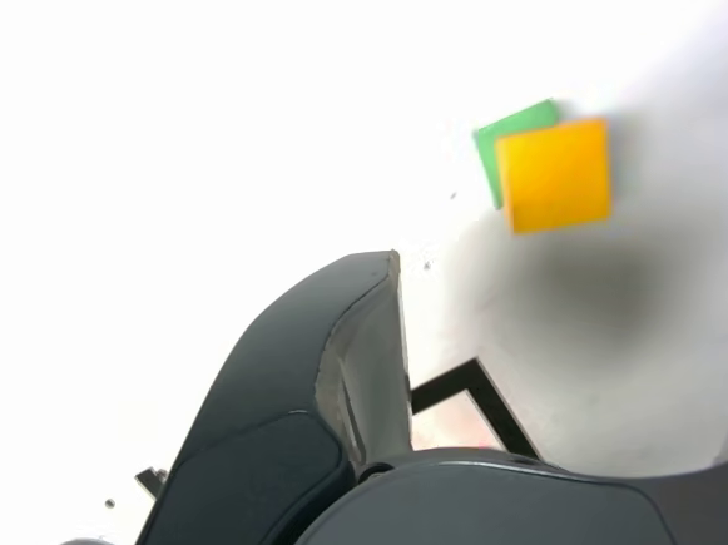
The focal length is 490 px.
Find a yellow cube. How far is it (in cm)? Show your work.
Pixel: (555, 174)
Opposite edges: (501, 185), (609, 167)
Span in pixels = sqrt((609 - 501)^2 + (185 - 167)^2) = 109 px
Actual span ≈ 4.6 cm
Distance from the camera = focal length * actual span / span in pixels = 490 * 4.6 / 109 = 20.7 cm
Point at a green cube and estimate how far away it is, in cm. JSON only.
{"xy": [491, 144], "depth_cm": 23.3}
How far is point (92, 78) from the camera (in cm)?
28.3
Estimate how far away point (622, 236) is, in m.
0.277
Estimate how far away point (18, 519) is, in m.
0.423
